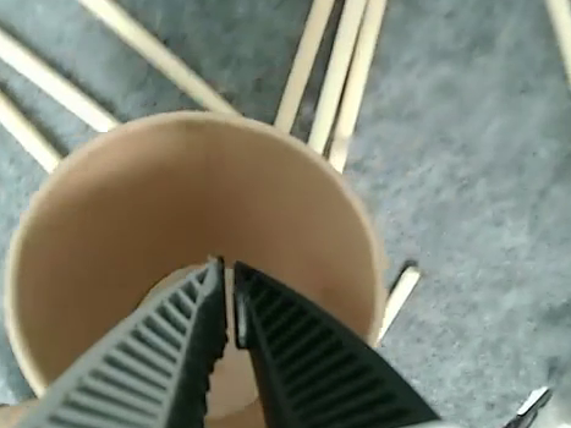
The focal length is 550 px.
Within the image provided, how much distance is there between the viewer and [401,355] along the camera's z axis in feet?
0.844

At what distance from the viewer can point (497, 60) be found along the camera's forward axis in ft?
0.630

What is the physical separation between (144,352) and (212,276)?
2.8 cm

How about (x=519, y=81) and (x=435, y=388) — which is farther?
(x=435, y=388)

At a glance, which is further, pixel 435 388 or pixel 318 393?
pixel 435 388

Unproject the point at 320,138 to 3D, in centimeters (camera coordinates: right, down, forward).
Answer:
(1.3, -2.7, 19.9)

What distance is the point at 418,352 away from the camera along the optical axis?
0.845 feet

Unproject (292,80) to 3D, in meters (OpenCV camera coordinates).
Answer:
(0.003, -0.046, 0.190)

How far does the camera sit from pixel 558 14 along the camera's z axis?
0.608ft

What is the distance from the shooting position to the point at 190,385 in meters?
0.097

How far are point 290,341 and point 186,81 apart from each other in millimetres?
117

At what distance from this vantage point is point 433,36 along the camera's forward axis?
185 mm

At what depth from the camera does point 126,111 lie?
198mm

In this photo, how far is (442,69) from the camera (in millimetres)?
191

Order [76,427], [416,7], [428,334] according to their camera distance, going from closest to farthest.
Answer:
[76,427] → [416,7] → [428,334]

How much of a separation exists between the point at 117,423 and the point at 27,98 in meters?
0.148

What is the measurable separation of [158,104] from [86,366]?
12.2 cm

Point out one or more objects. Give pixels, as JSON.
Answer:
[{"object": "round paper cup", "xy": [186, 186]}]
